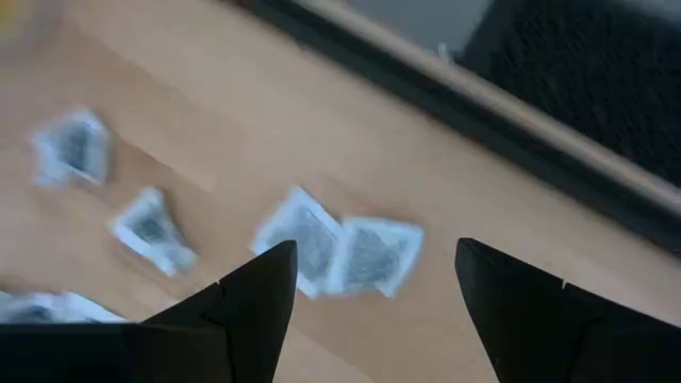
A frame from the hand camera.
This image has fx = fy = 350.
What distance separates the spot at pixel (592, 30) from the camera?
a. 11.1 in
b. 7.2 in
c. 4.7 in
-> b. 7.2 in
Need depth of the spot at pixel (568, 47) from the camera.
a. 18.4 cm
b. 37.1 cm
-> a. 18.4 cm
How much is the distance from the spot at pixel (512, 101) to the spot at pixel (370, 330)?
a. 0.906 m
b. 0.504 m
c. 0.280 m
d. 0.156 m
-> d. 0.156 m
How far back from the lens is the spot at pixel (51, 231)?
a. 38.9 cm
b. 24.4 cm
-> b. 24.4 cm
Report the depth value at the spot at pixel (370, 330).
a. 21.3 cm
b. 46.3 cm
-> a. 21.3 cm
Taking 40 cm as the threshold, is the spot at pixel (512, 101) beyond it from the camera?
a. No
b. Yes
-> a. No
